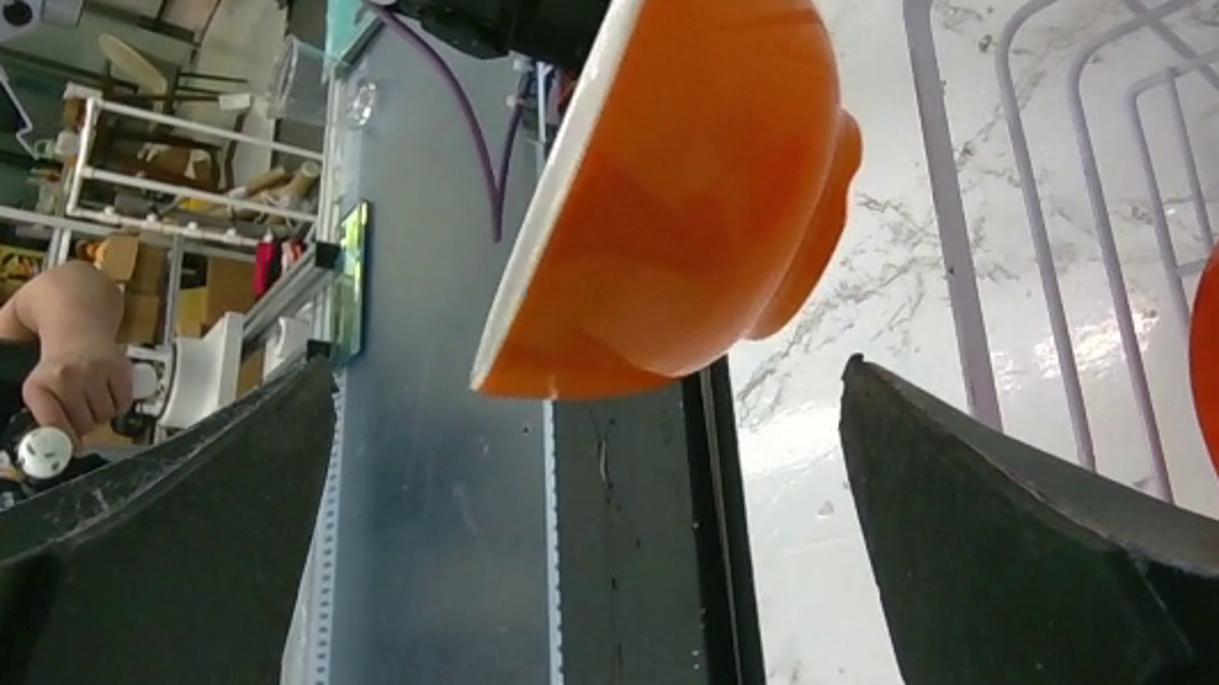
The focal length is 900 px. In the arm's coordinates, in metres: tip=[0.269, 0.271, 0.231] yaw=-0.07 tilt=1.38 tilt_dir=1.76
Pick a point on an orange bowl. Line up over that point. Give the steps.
Orange bowl: at (663, 232)
Going straight down, the gripper lands at: (1153, 490)
Error right in the image ≈ 0.017 m, after correcting for the viewing angle (in raw pixels, the point is left of the landing spot)
Error up in the image ≈ 0.023 m
Image right, in the arm's axes = (cos(yaw), sin(yaw)) = (cos(-0.07), sin(-0.07)) = (0.998, -0.070)
Image up, in the arm's axes = (-sin(yaw), cos(yaw)) = (0.070, 0.998)
Move = error right × image right + error up × image up = 0.017 × (0.998, -0.070) + 0.023 × (0.070, 0.998) = (0.019, 0.022) m
Target = tip + move = (0.269, 0.271) + (0.019, 0.022) = (0.288, 0.293) m
Distance to move = √(0.019² + 0.022²) = 0.029 m
Lined up to begin with (within 0.02 m)? 0.029 ≥ 0.02, so no
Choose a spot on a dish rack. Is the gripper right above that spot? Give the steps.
Dish rack: at (1153, 76)
Going straight down, the gripper lands at: (1153, 490)
Error right in the image ≈ 0.039 m
Error up in the image ≈ 0.117 m
Image right, in the arm's axes = (cos(yaw), sin(yaw)) = (cos(-0.07), sin(-0.07)) = (0.998, -0.070)
Image up, in the arm's axes = (-sin(yaw), cos(yaw)) = (0.070, 0.998)
Move = error right × image right + error up × image up = 0.039 × (0.998, -0.070) + 0.117 × (0.070, 0.998) = (0.047, 0.114) m
Target = tip + move = (0.269, 0.271) + (0.047, 0.114) = (0.316, 0.385) m
Distance to move = √(0.047² + 0.114²) = 0.123 m
Lined up (within 0.02 m)? 0.123 ≥ 0.02, so no
